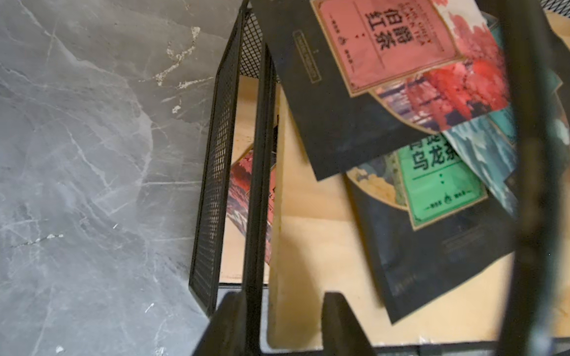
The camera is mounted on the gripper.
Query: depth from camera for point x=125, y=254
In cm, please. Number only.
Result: 23.9
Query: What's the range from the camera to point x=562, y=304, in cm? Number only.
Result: 13.9
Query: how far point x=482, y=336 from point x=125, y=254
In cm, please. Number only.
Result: 21.4
